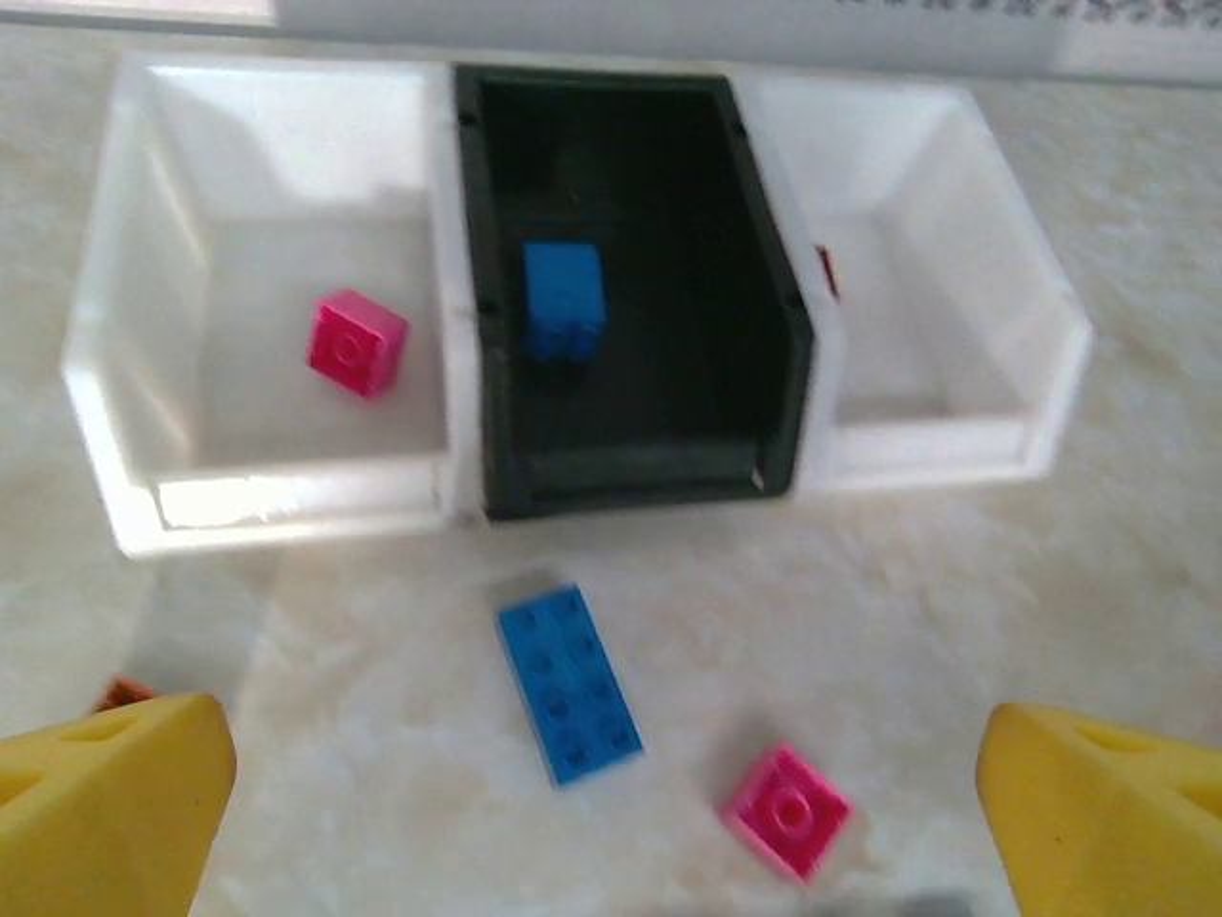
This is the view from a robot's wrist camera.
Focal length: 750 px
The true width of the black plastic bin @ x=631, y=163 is 11.8 centimeters.
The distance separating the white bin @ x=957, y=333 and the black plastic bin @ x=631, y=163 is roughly 17.6 centimeters.
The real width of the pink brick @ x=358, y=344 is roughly 3.6 centimeters.
